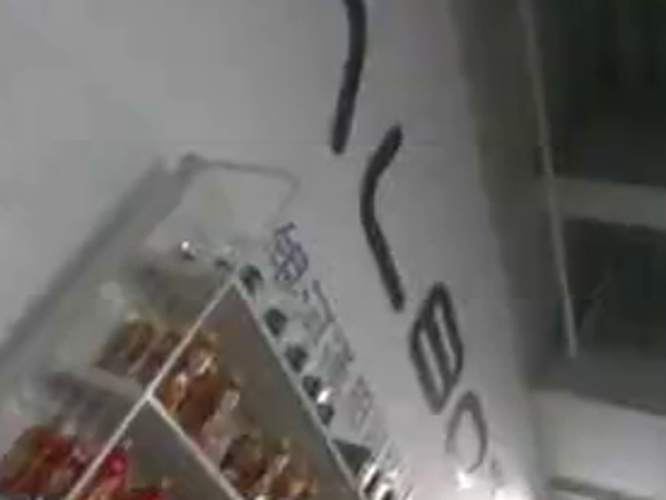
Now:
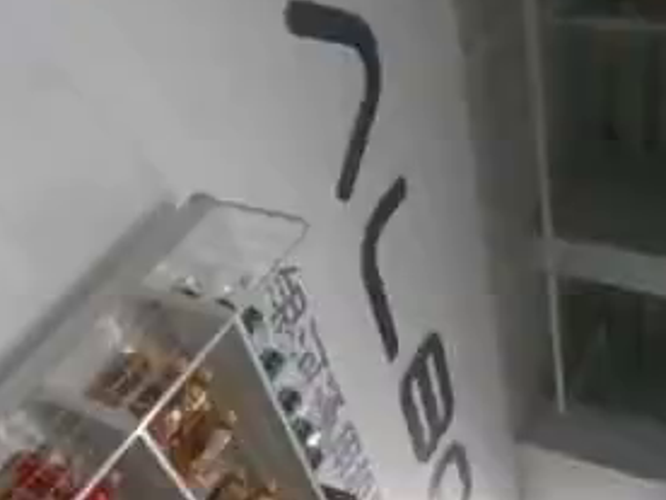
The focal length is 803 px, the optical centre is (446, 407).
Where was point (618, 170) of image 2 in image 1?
[618, 103]
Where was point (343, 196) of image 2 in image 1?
[338, 149]
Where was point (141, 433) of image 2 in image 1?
[149, 400]
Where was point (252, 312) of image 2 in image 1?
[252, 272]
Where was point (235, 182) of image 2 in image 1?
[225, 140]
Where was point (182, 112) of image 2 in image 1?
[165, 71]
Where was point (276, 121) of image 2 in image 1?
[262, 75]
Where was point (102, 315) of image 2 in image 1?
[103, 284]
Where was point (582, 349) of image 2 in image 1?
[592, 290]
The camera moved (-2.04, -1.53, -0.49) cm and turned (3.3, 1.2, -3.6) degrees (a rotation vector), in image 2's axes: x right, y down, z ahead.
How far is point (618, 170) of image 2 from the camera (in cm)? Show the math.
Match in image 1: (618, 103)
Lens distortion: small
With the camera's turn undone = (618, 103) rotated by (-3.3, -1.2, 3.6) degrees = (614, 166)
Disparity in x = 614 - 618 = -4 px, too small to triangulate
Depth: about 430.4 cm
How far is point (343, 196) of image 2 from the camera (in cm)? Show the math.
Match in image 1: (338, 149)
Lens distortion: small
With the camera's turn undone = (338, 149) rotated by (-3.3, -1.2, 3.6) degrees = (338, 192)
Disparity in x = 338 - 343 = -5 px, too small to triangulate
Depth: about 263.1 cm
